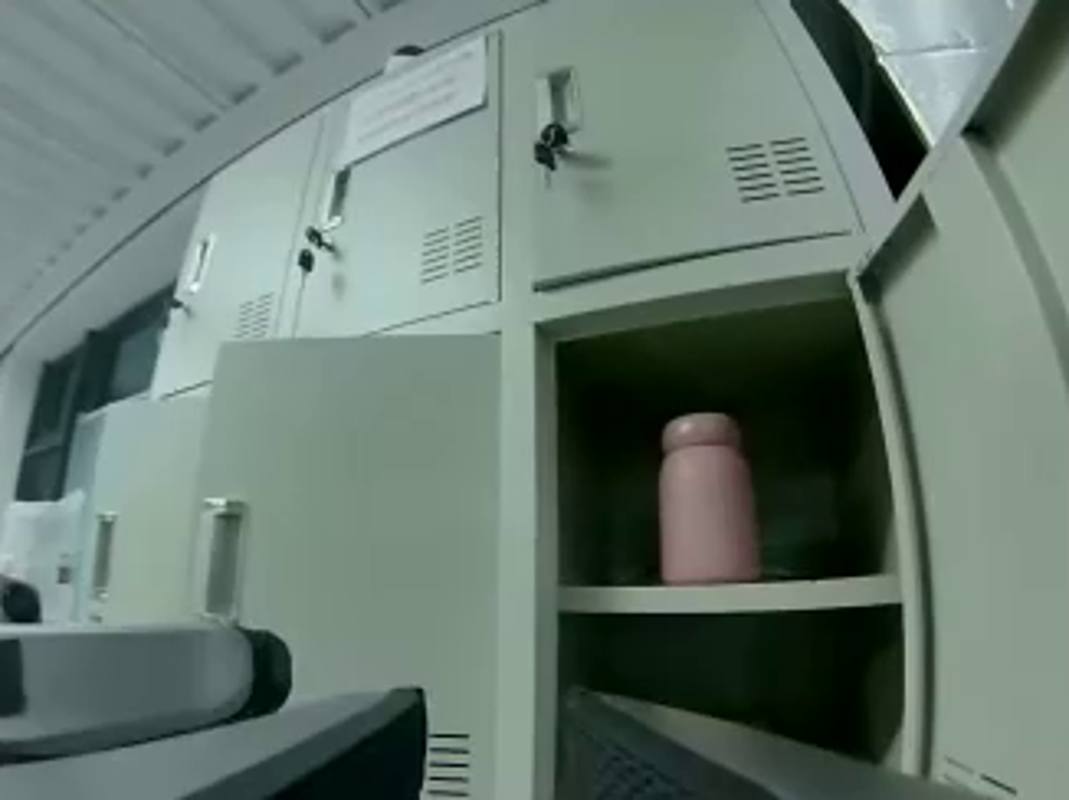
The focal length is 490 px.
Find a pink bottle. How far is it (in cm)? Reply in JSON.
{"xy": [703, 486], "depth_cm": 36.3}
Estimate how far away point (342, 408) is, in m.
0.40
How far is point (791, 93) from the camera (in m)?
0.34
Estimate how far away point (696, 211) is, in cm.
35.4
